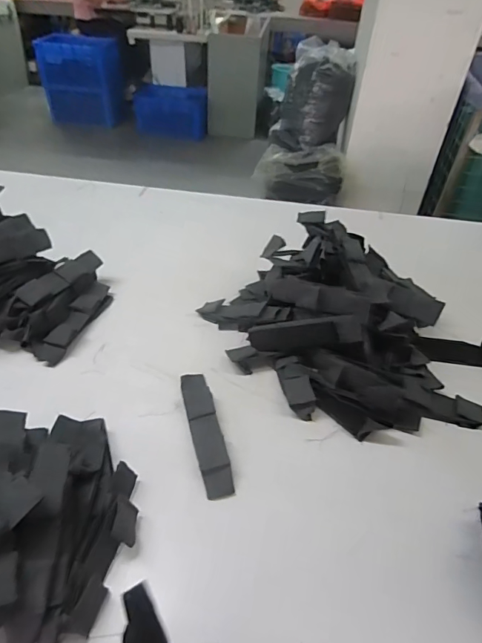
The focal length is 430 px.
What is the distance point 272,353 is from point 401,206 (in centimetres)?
214.0

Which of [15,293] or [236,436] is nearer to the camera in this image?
[236,436]

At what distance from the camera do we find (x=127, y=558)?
0.538 meters

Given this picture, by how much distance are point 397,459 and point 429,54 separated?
7.431 feet

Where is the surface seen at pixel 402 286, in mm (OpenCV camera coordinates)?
(316, -64, 850)

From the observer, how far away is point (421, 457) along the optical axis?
67.2 centimetres

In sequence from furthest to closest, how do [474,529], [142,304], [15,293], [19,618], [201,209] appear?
1. [201,209]
2. [142,304]
3. [15,293]
4. [474,529]
5. [19,618]

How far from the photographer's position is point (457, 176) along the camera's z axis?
2248 millimetres

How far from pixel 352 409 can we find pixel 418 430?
0.380ft

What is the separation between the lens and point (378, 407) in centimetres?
68.6

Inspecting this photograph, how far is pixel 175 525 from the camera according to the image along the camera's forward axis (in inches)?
22.57

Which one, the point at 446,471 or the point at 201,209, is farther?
the point at 201,209

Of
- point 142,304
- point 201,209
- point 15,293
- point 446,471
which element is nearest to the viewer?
point 446,471

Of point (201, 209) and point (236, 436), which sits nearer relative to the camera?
point (236, 436)

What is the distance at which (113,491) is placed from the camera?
566 mm

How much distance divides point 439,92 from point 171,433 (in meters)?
2.376

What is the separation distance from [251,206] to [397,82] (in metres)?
1.537

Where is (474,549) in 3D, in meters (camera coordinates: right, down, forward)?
(0.310, 0.303, 0.554)

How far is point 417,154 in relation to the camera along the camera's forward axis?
8.073ft

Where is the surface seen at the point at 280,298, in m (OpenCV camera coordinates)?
(0.078, -0.042, 0.843)

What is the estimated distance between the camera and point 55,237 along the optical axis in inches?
36.76

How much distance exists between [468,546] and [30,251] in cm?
91.1

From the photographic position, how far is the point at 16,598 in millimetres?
432
